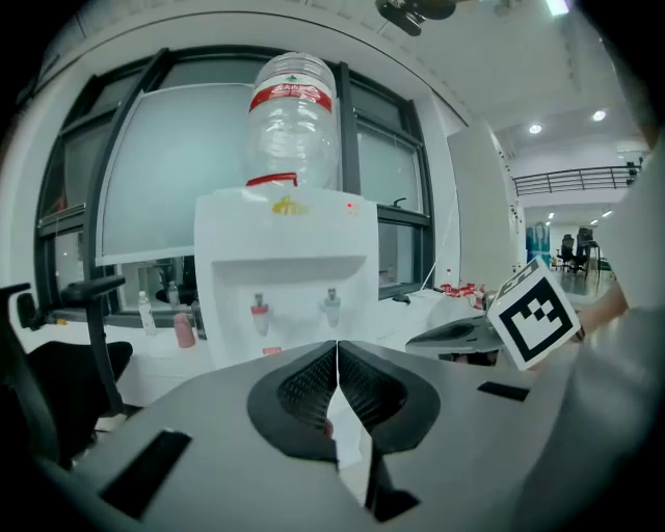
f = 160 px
The photo places the surface at [301, 245] at a depth of 219 millimeters.
The estimated depth of the surface at [216, 341] from the camera is 191 millimeters.
The extra depth of the surface at [428, 221] over the surface at [461, 273] is 235 millimeters.
In the comparison between the surface at [440, 271] and the surface at [262, 299], the closer to the camera is the surface at [262, 299].
The camera sees the surface at [409, 294] at a depth of 1241 millimeters.
The surface at [262, 299] and the surface at [440, 271] are 1488 millimeters apart.
